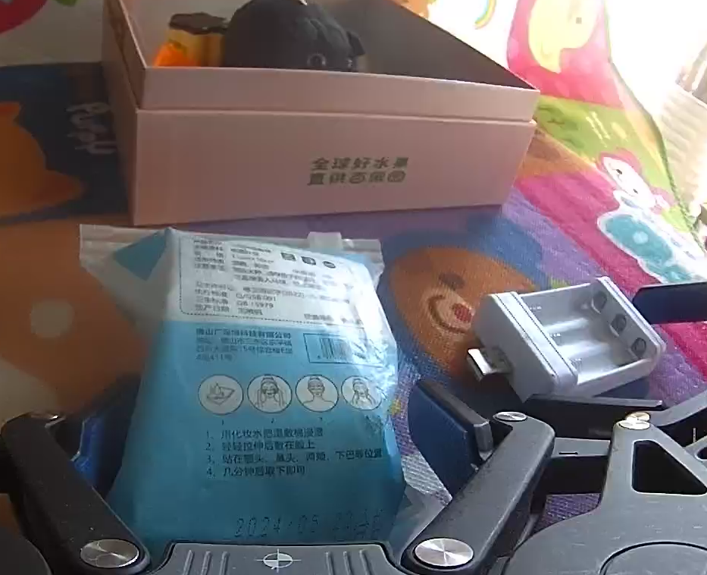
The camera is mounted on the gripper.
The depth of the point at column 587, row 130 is 580 mm.
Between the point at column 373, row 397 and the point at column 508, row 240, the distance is 188 mm.
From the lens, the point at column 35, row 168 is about 236 mm away.
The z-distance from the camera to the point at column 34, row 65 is 326 mm.
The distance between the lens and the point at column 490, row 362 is 206 mm.
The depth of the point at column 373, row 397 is 118 mm.
